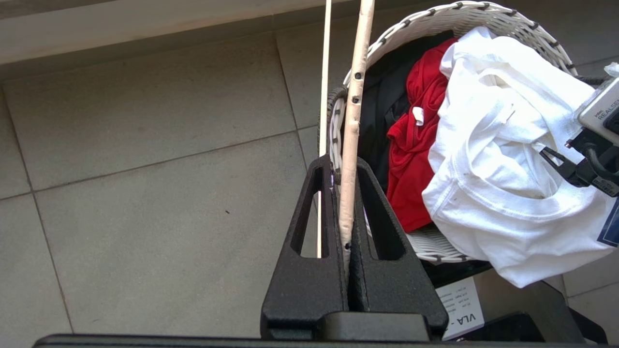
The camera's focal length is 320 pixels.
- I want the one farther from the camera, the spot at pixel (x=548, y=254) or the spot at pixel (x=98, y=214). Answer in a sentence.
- The spot at pixel (x=98, y=214) is farther.
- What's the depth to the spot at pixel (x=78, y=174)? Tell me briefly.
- 68.3 cm from the camera.
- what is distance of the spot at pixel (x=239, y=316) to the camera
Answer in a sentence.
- Its depth is about 73.6 cm.
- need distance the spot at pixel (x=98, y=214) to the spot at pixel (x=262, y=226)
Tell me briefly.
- 35.9 cm
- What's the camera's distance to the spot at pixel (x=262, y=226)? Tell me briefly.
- Maybe 73.7 cm.
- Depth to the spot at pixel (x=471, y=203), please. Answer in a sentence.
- It's about 37.7 cm away.
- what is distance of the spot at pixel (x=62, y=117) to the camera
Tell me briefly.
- 67.4 cm.
